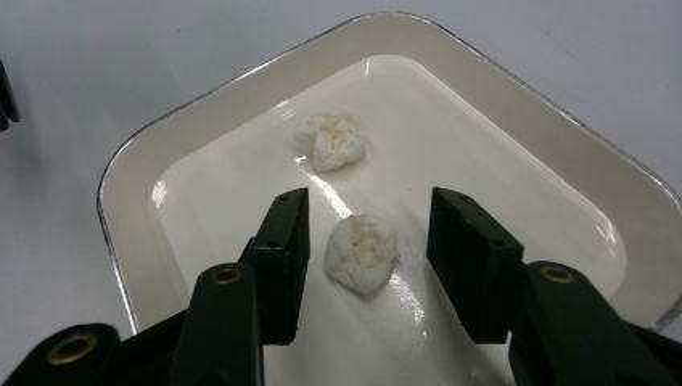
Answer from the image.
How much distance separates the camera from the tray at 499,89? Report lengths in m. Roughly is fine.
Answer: 0.13 meters.
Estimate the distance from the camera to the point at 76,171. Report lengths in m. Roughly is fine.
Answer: 0.15 meters.
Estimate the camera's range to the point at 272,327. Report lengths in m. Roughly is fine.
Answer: 0.07 meters.
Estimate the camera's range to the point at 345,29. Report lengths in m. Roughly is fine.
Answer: 0.15 meters.
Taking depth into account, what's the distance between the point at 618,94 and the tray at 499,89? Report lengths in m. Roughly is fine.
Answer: 0.05 meters.
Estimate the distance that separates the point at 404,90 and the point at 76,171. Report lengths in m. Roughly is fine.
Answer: 0.15 meters.
